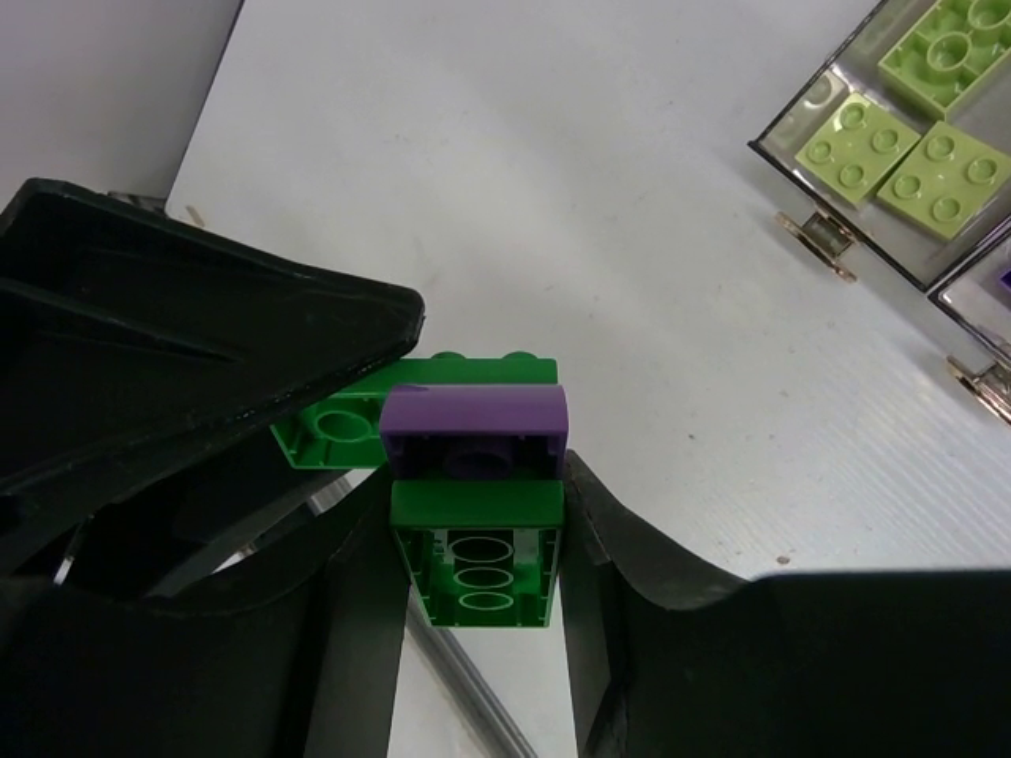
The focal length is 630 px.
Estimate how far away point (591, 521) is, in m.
0.10
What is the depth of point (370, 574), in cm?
9.5
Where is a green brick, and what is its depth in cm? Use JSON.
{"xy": [479, 544], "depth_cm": 12.9}
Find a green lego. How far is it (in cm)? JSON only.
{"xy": [953, 172], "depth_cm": 22.5}
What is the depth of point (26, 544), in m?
0.11
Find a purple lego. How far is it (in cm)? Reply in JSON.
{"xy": [485, 433], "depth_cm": 10.8}
